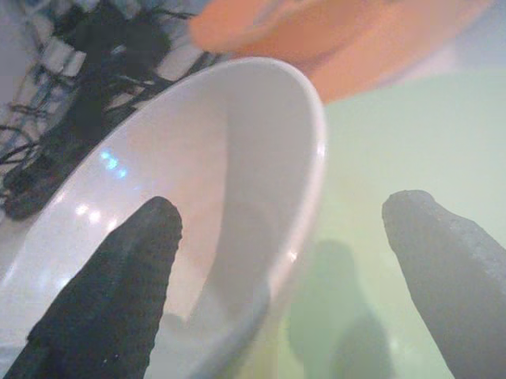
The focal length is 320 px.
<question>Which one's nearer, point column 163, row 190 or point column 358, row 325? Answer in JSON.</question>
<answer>{"result": "point column 358, row 325"}</answer>
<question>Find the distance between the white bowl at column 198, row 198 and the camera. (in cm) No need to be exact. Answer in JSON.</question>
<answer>{"result_cm": 18}</answer>
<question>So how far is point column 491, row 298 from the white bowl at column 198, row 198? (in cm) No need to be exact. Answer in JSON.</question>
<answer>{"result_cm": 15}</answer>
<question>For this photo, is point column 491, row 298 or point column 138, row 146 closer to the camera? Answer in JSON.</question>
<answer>{"result": "point column 491, row 298"}</answer>
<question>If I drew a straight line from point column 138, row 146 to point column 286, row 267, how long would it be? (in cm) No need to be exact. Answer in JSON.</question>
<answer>{"result_cm": 14}</answer>
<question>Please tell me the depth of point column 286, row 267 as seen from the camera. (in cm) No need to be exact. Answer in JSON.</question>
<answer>{"result_cm": 8}</answer>
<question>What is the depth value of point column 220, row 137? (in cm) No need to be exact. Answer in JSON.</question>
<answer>{"result_cm": 17}</answer>
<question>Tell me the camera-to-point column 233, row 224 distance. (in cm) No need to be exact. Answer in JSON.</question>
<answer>{"result_cm": 16}</answer>
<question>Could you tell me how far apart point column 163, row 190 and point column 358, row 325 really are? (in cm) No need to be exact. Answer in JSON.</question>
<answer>{"result_cm": 12}</answer>
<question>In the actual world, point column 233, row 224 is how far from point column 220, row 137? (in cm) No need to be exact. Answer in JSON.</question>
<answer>{"result_cm": 5}</answer>
